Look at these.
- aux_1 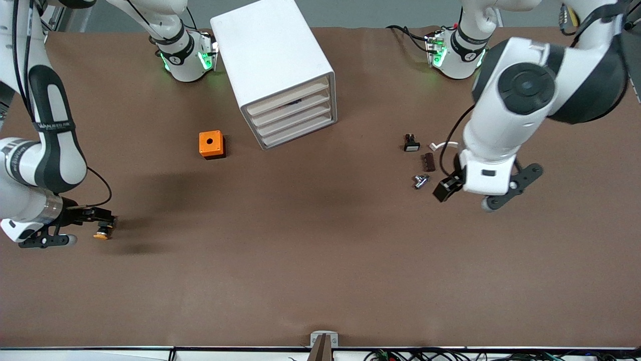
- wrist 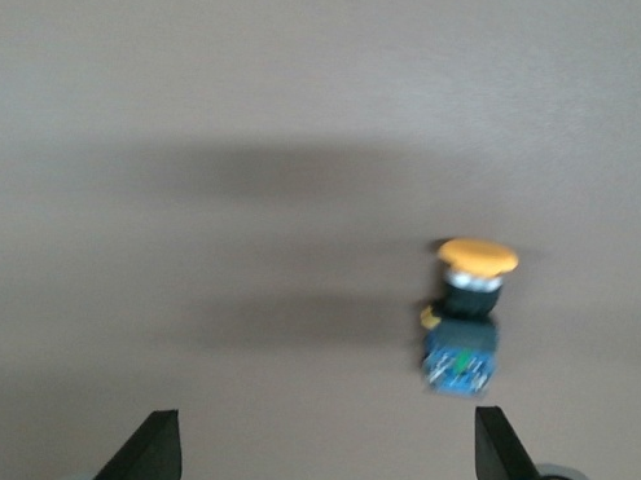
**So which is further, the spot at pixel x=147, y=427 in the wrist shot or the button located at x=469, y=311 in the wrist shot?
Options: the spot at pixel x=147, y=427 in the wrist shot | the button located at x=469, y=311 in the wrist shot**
the button located at x=469, y=311 in the wrist shot

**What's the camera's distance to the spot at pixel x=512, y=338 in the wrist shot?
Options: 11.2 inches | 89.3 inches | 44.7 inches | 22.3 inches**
11.2 inches

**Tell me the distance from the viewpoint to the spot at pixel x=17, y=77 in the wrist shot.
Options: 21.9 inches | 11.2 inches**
11.2 inches

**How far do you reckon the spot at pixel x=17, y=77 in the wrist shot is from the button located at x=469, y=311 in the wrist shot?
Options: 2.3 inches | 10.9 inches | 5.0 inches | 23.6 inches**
10.9 inches

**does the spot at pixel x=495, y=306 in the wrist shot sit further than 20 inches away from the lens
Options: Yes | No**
No

